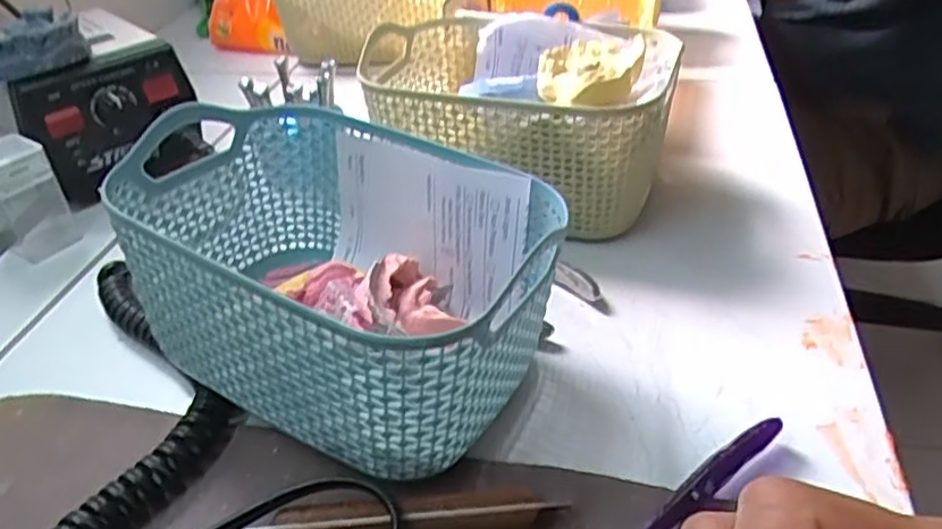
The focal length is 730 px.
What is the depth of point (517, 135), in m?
0.378
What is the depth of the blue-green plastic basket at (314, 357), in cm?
30.2
